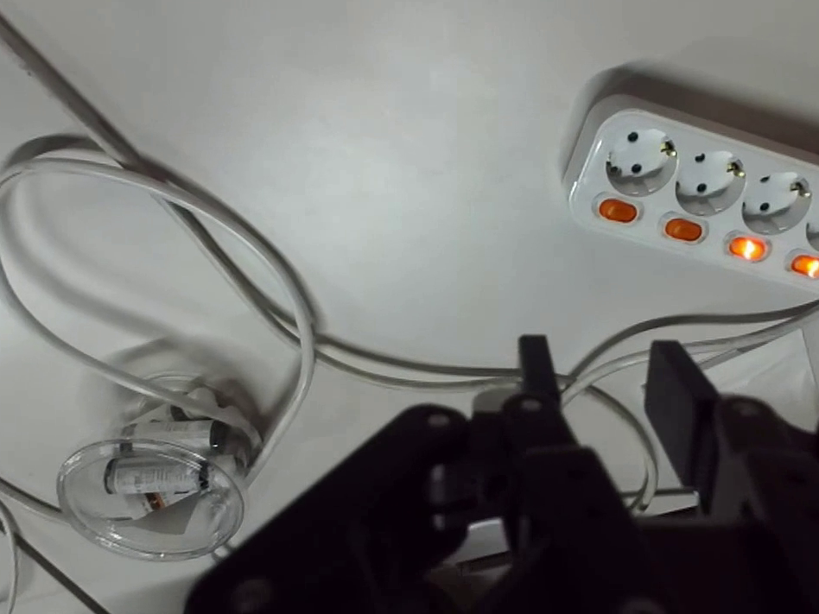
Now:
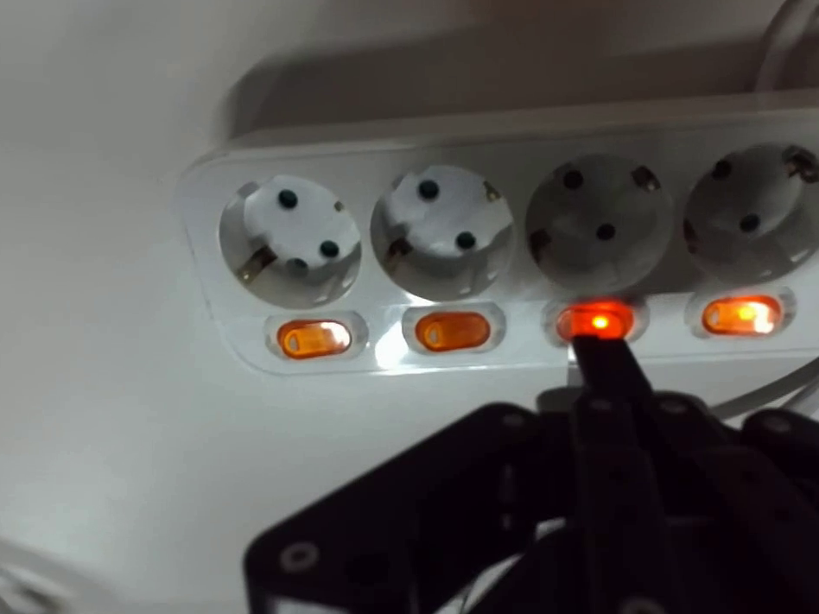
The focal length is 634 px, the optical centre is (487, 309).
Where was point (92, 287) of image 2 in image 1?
[476, 139]
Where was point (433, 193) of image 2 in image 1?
[700, 160]
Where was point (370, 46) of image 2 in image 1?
[692, 73]
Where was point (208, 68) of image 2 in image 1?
[611, 52]
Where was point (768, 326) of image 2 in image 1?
[815, 275]
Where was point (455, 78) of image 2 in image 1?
[721, 103]
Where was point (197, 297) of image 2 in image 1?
[527, 164]
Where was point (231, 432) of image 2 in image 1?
[495, 246]
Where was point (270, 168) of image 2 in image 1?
[655, 125]
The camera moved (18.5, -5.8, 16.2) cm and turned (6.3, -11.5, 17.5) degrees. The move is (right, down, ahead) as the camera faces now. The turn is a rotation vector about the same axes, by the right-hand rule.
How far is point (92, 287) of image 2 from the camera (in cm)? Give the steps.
Match in image 1: (476, 139)
Lens distortion: small
Corrected for the turn = (476, 139) rotated by (-6.3, 11.5, -17.5) degrees = (562, 202)
Parallax in x = 562 − 92 = 470 px
Pixels from centre = 562 − 487 = 75 px
Depth = (focal length × move right − pixels from centre × move ahead) ÷ parallax = (634 × 18.5 − 75 × 16.2) ÷ 470 = (11729 − 1215) ÷ 470 = 10514 ÷ 470 = 22.4 cm
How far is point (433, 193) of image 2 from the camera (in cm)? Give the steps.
Match in image 1: (700, 160)
Lens distortion: small
Corrected for the turn = (700, 160) rotated by (-6.3, 11.5, -17.5) degrees = (794, 142)
Parallax in x = 794 − 433 = 361 px
Pixels from centre = 794 − 487 = 307 px
Depth = (focal length × move right − pixels from centre × move ahead) ÷ parallax = (634 × 18.5 − 307 × 16.2) ÷ 361 = (11729 − 4973.4) ÷ 361 = 6755.6 ÷ 361 = 18.7 cm
